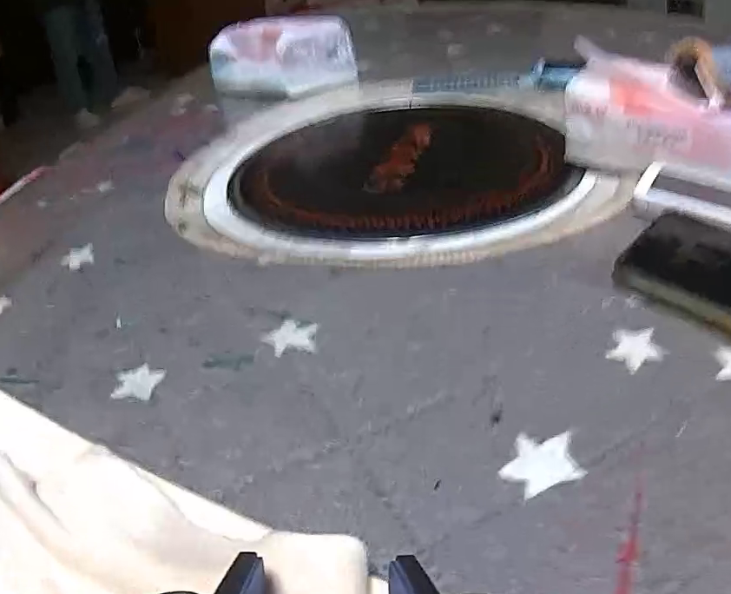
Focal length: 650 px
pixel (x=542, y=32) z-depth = 70.6 cm
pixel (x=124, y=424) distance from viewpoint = 24.3 cm
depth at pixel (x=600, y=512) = 18.3 cm
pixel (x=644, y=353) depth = 24.1 cm
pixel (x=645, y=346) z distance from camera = 24.3 cm
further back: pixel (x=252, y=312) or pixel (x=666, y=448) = pixel (x=252, y=312)
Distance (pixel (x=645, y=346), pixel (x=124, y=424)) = 21.3 cm
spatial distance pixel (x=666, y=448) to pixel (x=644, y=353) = 5.1 cm
